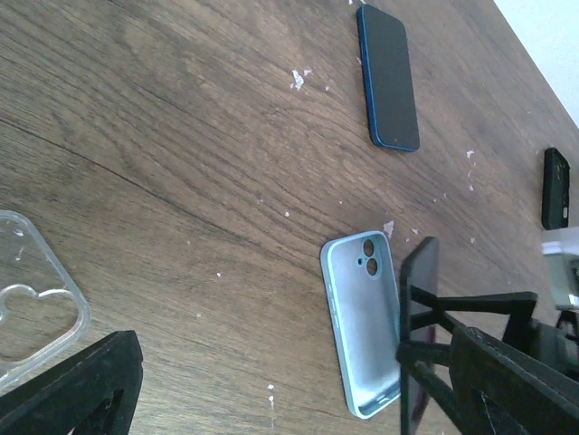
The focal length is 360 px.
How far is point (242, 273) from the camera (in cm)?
25.3
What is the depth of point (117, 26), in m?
0.218
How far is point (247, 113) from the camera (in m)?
0.267
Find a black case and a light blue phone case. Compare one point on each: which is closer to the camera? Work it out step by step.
Black case: at (555, 188), depth ≈ 59.5 cm
Light blue phone case: at (362, 331), depth ≈ 31.4 cm
Comparison: 31.4 < 59.5
Closer: light blue phone case
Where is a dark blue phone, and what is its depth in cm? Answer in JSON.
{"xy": [390, 76], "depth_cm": 36.1}
